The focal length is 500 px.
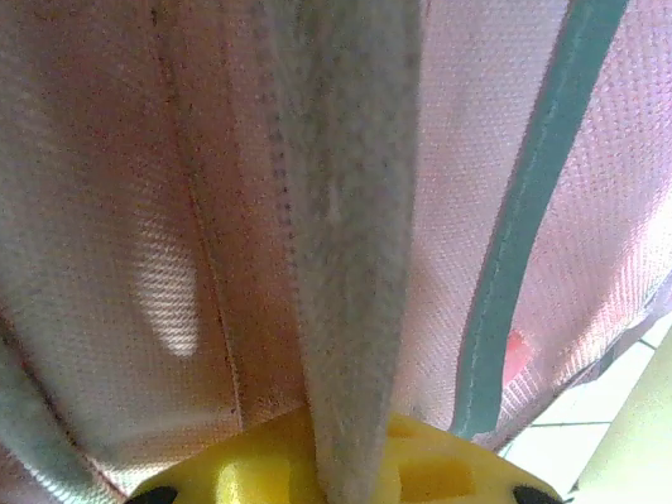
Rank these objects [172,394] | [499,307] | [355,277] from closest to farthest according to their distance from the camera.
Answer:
1. [355,277]
2. [172,394]
3. [499,307]

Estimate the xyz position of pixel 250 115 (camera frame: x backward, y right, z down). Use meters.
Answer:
(-0.063, -0.011, -0.017)

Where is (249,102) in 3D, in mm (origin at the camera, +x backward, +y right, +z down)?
(-62, -11, -19)

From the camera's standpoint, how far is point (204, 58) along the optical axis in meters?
0.06

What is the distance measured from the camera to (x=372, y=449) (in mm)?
66

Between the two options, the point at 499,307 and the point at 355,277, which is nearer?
the point at 355,277

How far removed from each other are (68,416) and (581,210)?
3.99 inches

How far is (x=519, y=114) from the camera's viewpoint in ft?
0.28

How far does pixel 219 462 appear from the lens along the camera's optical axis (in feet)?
0.23

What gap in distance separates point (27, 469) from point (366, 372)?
0.189 ft

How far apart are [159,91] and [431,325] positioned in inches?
2.53

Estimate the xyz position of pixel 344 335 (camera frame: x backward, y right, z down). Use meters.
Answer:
(-0.064, 0.001, 0.011)

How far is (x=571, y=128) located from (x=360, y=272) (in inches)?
2.17

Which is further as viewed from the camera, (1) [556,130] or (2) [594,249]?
(2) [594,249]

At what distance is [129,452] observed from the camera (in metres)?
0.09

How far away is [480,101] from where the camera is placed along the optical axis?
8.1 centimetres

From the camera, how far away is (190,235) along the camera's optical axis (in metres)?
0.07

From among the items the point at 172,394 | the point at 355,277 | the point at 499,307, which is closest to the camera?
the point at 355,277

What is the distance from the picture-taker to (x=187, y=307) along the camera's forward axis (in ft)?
0.26

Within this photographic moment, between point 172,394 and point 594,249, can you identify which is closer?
point 172,394

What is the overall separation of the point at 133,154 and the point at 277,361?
0.04m

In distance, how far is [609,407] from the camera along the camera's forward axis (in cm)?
55.6

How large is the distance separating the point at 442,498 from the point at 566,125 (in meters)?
0.07
